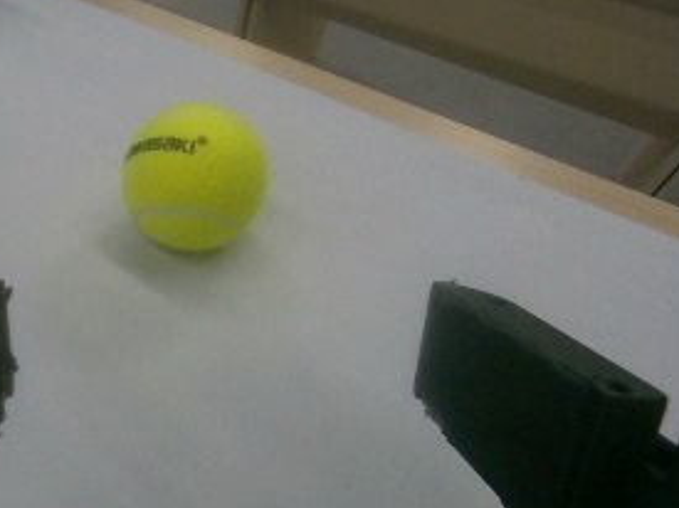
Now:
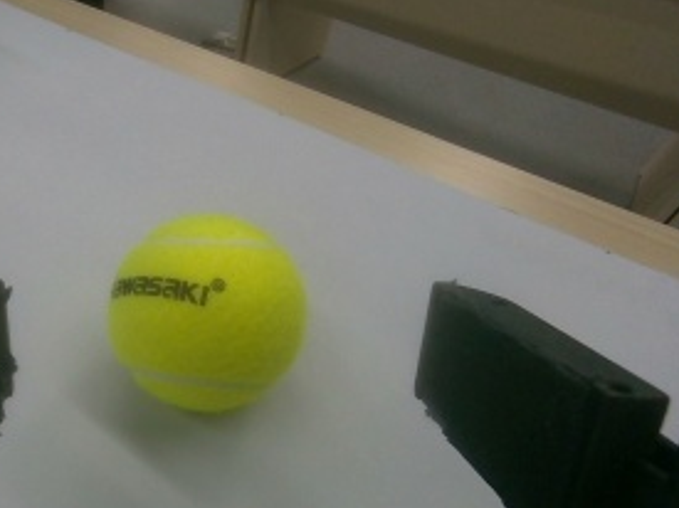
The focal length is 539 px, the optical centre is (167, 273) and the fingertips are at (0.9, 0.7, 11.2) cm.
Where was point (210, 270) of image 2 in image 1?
[197, 131]
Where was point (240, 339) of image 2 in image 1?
[216, 178]
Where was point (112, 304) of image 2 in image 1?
[125, 165]
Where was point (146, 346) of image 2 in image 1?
[149, 186]
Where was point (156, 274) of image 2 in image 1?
[158, 136]
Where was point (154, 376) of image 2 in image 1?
[154, 211]
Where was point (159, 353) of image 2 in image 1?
[158, 190]
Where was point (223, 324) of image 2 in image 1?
[204, 166]
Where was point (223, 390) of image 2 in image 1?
[205, 219]
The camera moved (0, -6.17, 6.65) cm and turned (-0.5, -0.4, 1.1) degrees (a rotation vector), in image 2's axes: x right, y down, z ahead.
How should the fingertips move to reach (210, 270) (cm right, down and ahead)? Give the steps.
Same point in image 1: (197, 131)
Lens distortion: small
With the camera's turn undone = (197, 131) rotated by (0.5, 0.4, -1.1) degrees = (198, 125)
Disparity in y = 125 − 270 = -145 px
Pixels from centre = 125 − 273 = -148 px
Depth = (focal length × move down − pixels from centre × move ahead) / disparity = (539 × (-6.17) − (-148) × 6.65) / (-145) = (-3325.63 − (-984.2)) / (-145) = -2341.43 / (-145) = 16.1 cm
Right of the camera = (x − centre x) × depth / focal length = (210 − 167) × 16.1 / 539 = 1.3 cm
Down from the camera = (y − centre y) × depth / focal length = (270 − 273) × 16.1 / 539 = -0.1 cm
Offset = (right, down, depth) − fingertips = (1.3, -0.1, 16.1) − (0.9, 0.7, 11.2) = (0.4, -0.8, 4.9) cm
Between the fingers? no
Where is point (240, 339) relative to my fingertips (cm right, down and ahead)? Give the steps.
Same point in image 1: (216, 178)
Lens distortion: small
With the camera's turn undone = (216, 178) rotated by (0.5, 0.4, -1.1) degrees = (218, 172)
Disparity in y = 172 − 339 = -167 px
Pixels from centre = 172 − 273 = -101 px
Depth = (focal length × move down − pixels from centre × move ahead) / disparity = (539 × (-6.17) − (-101) × 6.65) / (-167) = (-3325.63 − (-671.65)) / (-167) = -2653.98 / (-167) = 15.9 cm
Right of the camera = (x − centre x) × depth / focal length = (240 − 167) × 15.9 / 539 = 2.2 cm
Down from the camera = (y − centre y) × depth / focal length = (339 − 273) × 15.9 / 539 = 1.9 cm
Offset = (right, down, depth) − fingertips = (2.2, 1.9, 15.9) − (0.9, 0.7, 11.2) = (1.3, 1.2, 4.7) cm
Between the fingers? no
